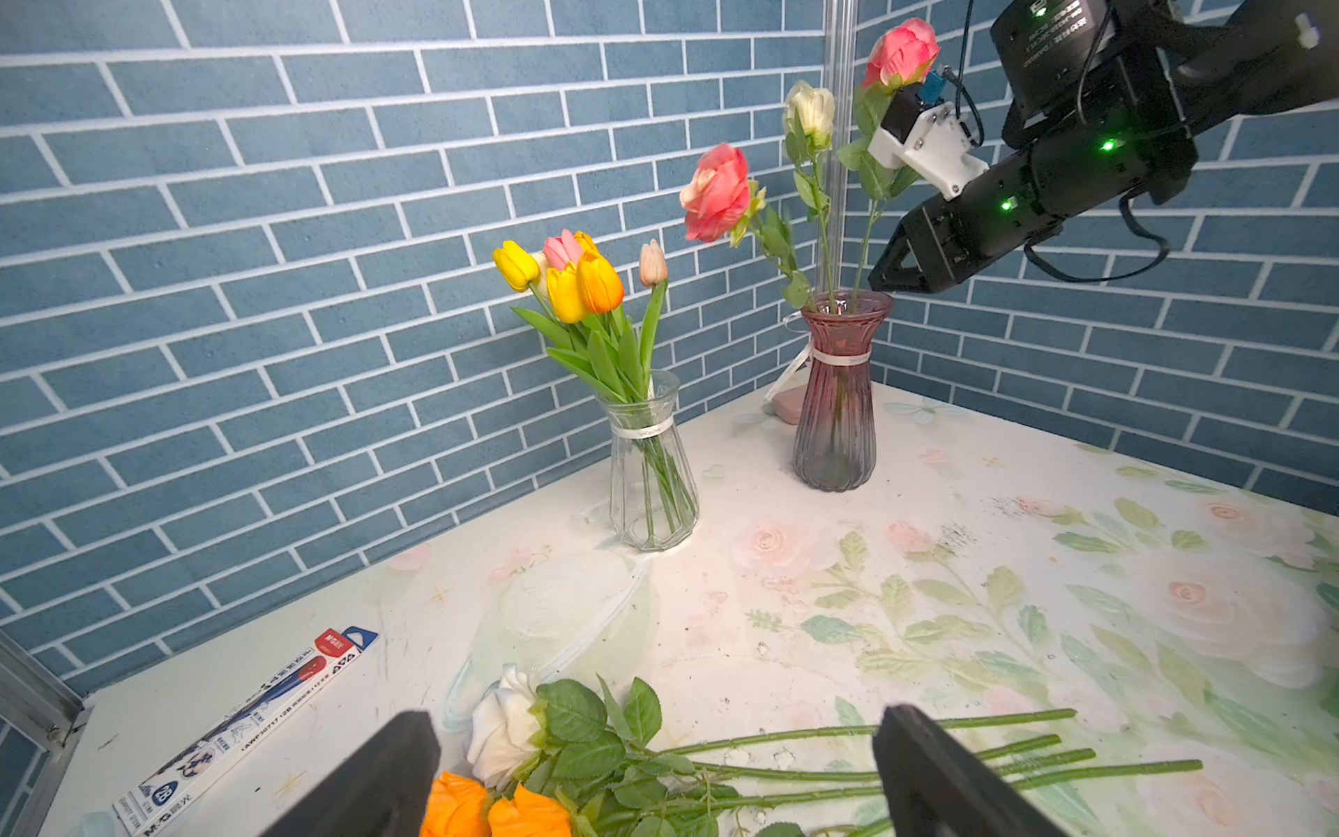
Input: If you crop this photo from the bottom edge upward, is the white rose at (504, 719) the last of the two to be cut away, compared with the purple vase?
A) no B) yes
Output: A)
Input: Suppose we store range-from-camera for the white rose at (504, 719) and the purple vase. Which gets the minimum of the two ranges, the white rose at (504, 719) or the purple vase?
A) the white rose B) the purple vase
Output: A)
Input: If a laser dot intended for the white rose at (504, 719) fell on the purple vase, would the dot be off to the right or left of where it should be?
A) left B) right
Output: B)
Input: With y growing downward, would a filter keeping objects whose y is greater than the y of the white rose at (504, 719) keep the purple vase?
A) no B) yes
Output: A)
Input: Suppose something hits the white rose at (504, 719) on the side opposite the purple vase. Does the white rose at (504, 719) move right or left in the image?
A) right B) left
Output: A)
